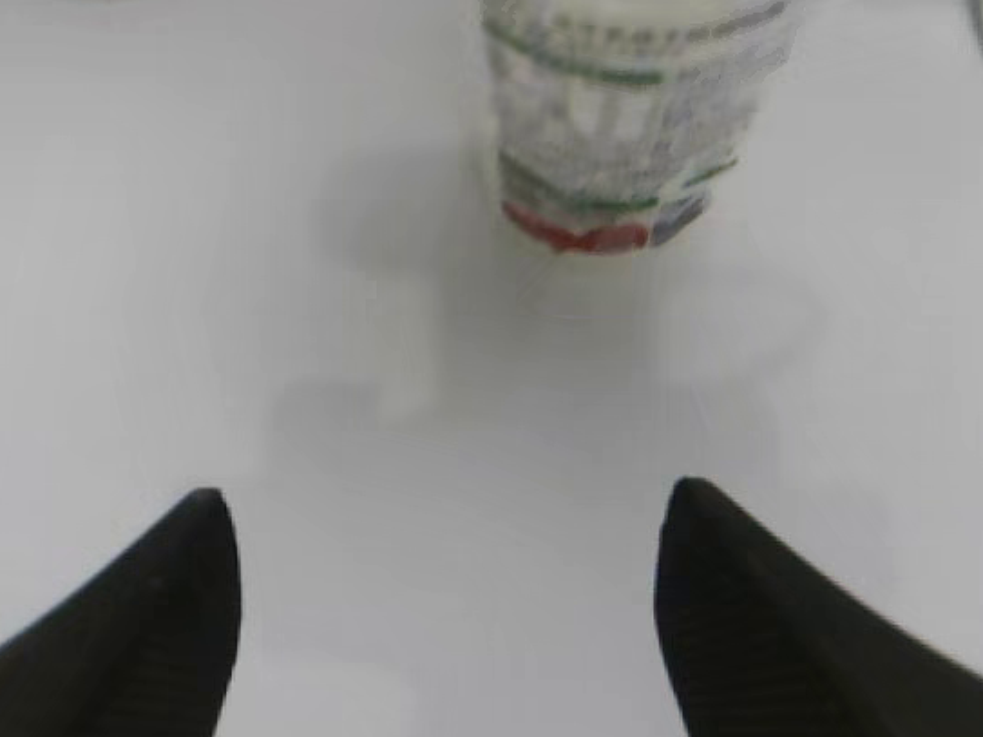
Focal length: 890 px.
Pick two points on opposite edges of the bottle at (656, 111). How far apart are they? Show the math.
Actual span ≈ 3.9 cm
Edge pixels: (491, 111), (755, 111)
Span in pixels = 755 - 491 = 264 px
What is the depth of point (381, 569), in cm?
17.7
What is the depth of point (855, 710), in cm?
7.1
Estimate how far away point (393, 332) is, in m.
0.187
